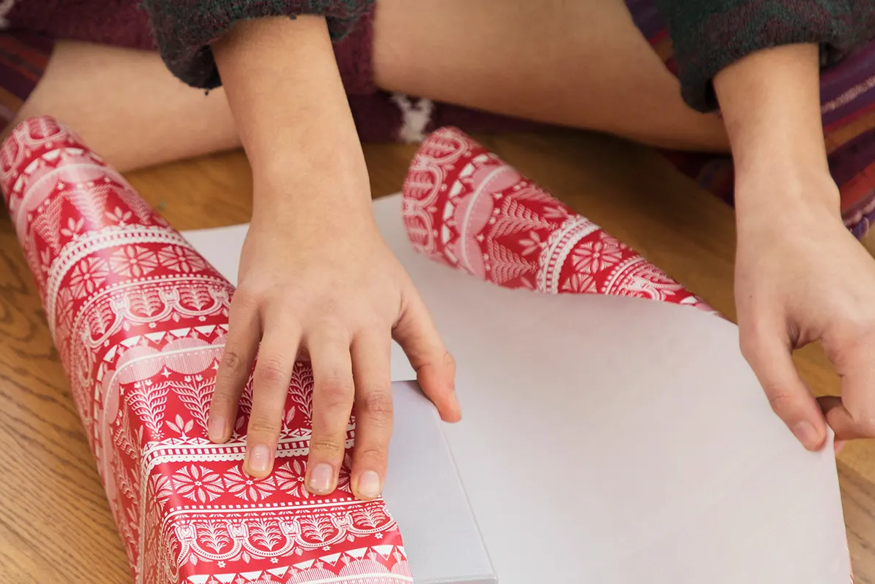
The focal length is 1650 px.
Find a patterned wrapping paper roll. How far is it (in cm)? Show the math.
Pixel: (519, 230)
Endpoints: (407, 177), (715, 311)
Apparent size = sqrt((715 - 407)^2 + (311 - 177)^2) = 336 px
Actual size: about 20.9 cm
Distance from the camera = focal length * actual size / apparent size = 1650 * 20.9 / 336 = 102.6 cm
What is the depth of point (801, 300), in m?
0.859
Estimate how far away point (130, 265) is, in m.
0.951
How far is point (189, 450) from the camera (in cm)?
85.1
